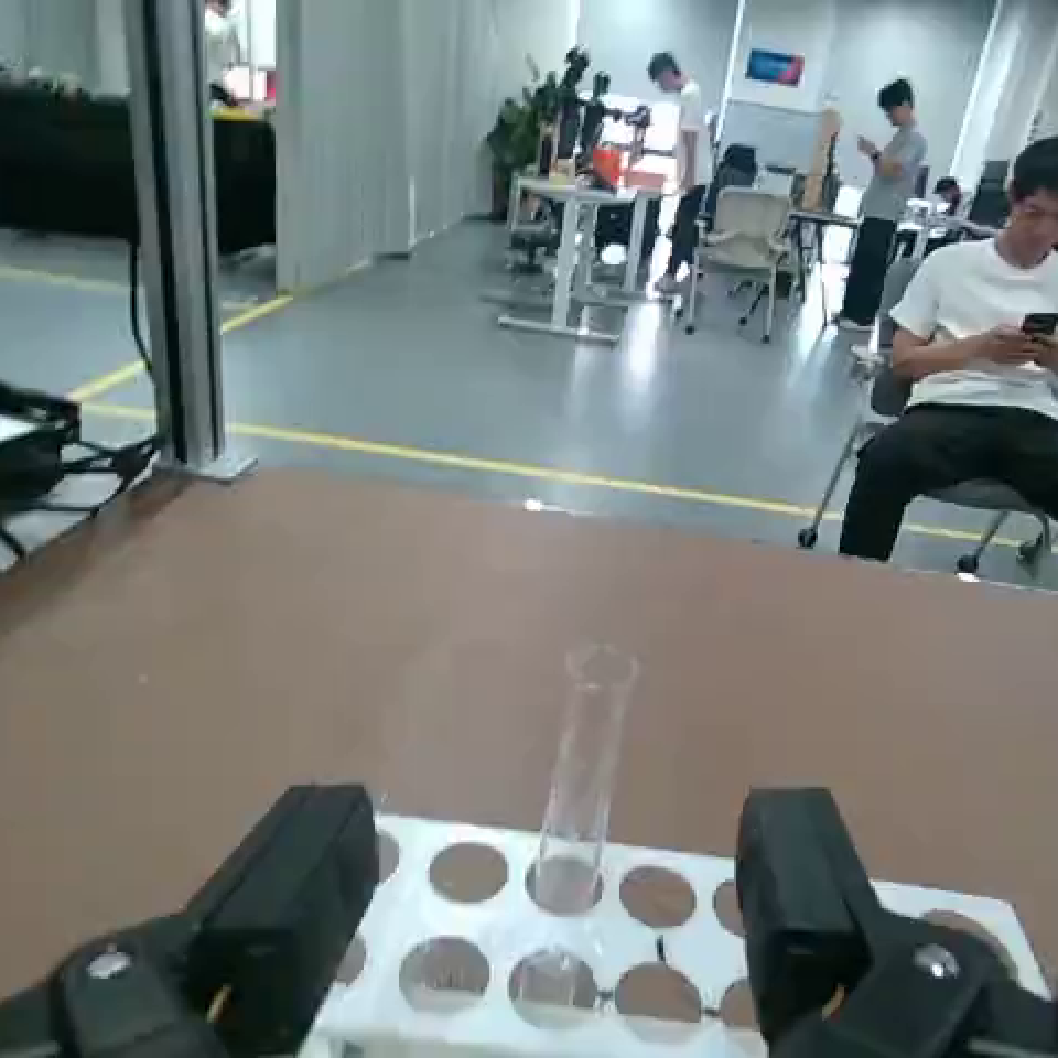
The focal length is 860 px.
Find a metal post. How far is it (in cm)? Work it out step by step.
Location: (173, 126)
Edges: (141, 242), (213, 236)
Apparent span = √((213 − 141)² + (242 − 236)²) = 72 px
Physical span ≈ 4.9 cm
Distance from the camera = focal length × physical span / apparent span = 860 × 4.9 / 72 = 58.5 cm
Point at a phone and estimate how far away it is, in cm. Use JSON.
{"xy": [1039, 325], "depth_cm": 189.8}
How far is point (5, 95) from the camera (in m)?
4.327
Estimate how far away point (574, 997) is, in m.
0.220
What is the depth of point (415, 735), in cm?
44.6
